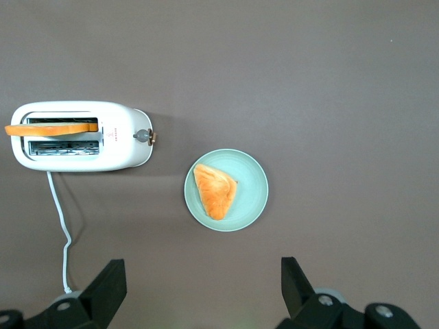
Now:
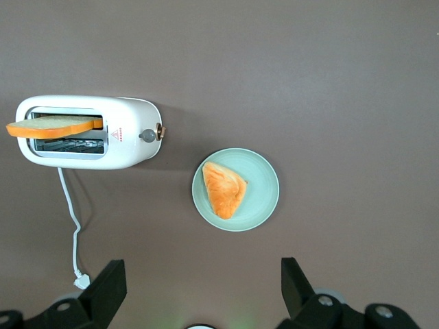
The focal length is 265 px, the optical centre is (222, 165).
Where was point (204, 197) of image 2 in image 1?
[196, 200]
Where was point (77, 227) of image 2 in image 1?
[68, 241]
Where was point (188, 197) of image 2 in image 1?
[181, 201]
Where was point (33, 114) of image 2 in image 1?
[28, 119]
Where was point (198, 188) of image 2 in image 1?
[190, 191]
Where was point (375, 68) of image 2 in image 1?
[344, 72]
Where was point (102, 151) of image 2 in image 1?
[97, 152]
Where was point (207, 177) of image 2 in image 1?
[198, 178]
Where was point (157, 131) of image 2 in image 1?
[149, 136]
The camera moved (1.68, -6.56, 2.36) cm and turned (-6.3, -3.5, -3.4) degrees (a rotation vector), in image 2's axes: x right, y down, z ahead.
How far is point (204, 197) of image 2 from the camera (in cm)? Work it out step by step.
Same point in image 1: (196, 200)
Lens distortion: small
Corrected for the turn = (196, 200) rotated by (6.3, 3.5, 3.4) degrees = (211, 169)
Shift in y = 169 - 197 = -28 px
Pixels from centre = 169 - 165 = 4 px
Depth = (focal length × move down - pixels from centre × move ahead) / shift = (265 × (-6.56) - 4 × 2.36) / (-28) = (-1738.4 - 9.44) / (-28) = -1747.84 / (-28) = 62.4 cm
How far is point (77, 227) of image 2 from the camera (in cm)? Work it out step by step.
Same point in image 1: (68, 241)
Lens distortion: small
Corrected for the turn = (68, 241) rotated by (6.3, 3.5, 3.4) degrees = (89, 200)
Shift in y = 200 - 227 = -27 px
Pixels from centre = 200 - 165 = 35 px
Depth = (focal length × move down - pixels from centre × move ahead) / shift = (265 × (-6.56) - 35 × 2.36) / (-27) = (-1738.4 - 82.6) / (-27) = -1821 / (-27) = 67.4 cm
